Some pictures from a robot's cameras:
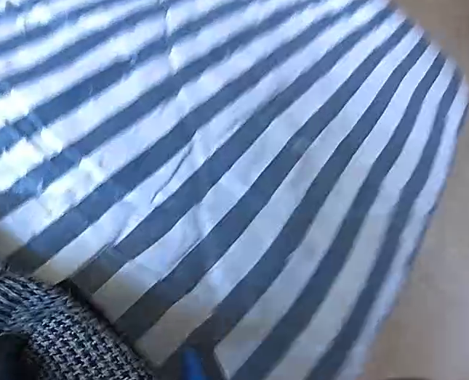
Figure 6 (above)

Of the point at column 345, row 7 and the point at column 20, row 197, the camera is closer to the point at column 20, row 197.
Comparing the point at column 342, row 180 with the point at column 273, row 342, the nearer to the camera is the point at column 273, row 342.
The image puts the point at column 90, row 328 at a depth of 11.3cm.
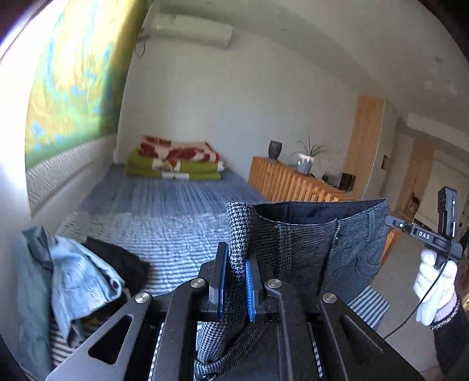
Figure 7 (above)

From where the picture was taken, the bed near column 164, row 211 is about 97.4cm away.
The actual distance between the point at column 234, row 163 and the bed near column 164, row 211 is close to 141.1cm.
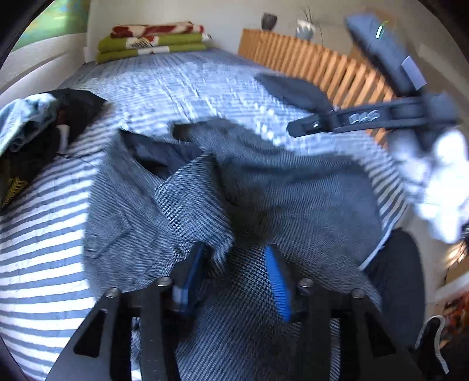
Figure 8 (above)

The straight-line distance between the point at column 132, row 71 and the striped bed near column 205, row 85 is 40.3cm.
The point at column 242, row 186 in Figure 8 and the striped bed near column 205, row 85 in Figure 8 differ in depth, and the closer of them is the point at column 242, row 186 in Figure 8.
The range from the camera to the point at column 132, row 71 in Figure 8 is 52.5cm.
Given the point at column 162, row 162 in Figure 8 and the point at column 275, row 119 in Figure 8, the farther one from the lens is the point at column 275, row 119 in Figure 8.
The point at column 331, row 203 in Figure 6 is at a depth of 20.1cm.
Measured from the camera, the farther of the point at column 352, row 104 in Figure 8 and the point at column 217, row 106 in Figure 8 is the point at column 352, row 104 in Figure 8.
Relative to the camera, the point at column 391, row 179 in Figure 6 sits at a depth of 23.4cm.
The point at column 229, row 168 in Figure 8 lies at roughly 22.8cm from the camera.
